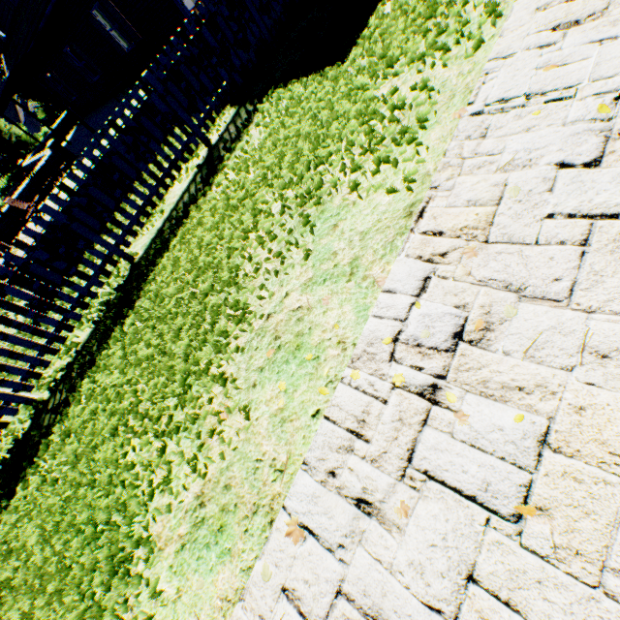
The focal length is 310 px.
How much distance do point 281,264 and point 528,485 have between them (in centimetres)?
255

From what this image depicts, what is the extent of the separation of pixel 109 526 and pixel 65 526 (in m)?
0.74

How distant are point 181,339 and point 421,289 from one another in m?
2.65

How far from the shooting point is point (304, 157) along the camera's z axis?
12.6 feet

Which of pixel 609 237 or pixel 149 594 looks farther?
pixel 149 594

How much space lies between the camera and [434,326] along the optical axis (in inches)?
80.7

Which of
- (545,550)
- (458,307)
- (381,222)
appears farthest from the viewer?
(381,222)

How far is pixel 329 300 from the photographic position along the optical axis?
2.70 meters

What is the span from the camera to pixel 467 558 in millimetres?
1475

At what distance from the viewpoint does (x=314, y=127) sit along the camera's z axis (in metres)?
4.09

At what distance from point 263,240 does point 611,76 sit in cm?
311

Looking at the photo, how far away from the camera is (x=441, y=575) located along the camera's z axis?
1.50 metres

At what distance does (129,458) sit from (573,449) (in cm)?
364

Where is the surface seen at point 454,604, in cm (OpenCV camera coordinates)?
(67, 136, 143)

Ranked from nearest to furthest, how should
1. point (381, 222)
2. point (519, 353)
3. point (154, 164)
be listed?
point (519, 353), point (381, 222), point (154, 164)

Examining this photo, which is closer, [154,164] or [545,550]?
[545,550]

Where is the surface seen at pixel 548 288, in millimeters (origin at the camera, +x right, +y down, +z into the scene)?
(1386, -126, 1799)

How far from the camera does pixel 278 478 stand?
222 centimetres

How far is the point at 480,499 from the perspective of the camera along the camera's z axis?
1.55m

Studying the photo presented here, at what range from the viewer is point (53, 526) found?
3209mm

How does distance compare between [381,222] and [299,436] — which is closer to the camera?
[299,436]

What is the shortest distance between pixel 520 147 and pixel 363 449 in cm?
244

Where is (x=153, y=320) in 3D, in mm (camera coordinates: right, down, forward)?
(-2042, 133, 4047)
